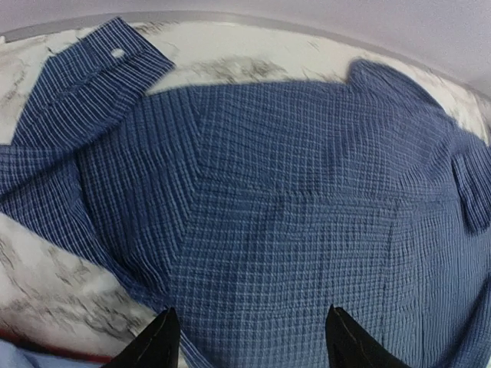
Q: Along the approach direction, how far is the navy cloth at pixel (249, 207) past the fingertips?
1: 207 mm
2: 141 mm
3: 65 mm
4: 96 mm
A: 2
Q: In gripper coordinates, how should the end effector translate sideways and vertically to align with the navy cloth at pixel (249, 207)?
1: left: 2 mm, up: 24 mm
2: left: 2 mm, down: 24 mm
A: 2
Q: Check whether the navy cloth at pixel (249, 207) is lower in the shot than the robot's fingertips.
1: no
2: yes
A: 1
